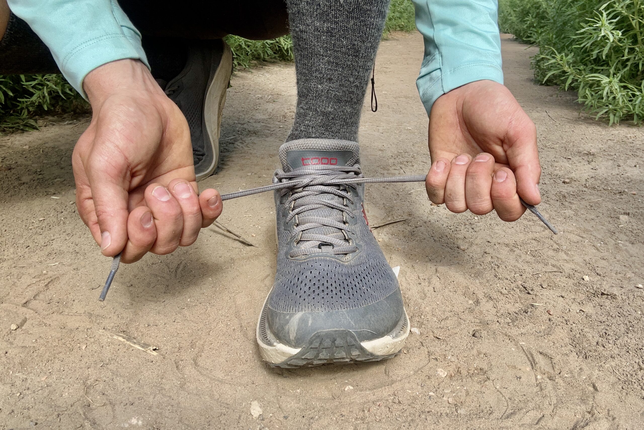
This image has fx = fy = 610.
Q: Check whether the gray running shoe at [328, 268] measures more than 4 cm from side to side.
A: Yep.
